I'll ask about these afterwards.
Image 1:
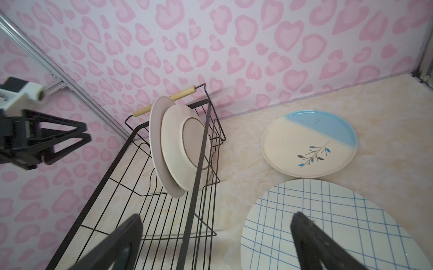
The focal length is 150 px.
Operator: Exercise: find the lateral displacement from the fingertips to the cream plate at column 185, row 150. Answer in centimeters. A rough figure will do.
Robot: left 6 cm
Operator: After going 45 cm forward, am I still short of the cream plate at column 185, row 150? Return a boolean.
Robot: false
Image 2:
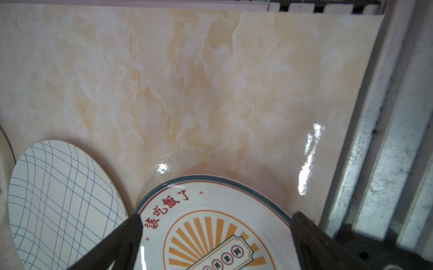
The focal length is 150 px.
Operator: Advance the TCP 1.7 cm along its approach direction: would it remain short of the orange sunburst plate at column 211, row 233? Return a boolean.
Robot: true
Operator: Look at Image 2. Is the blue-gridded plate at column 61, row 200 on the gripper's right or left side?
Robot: left
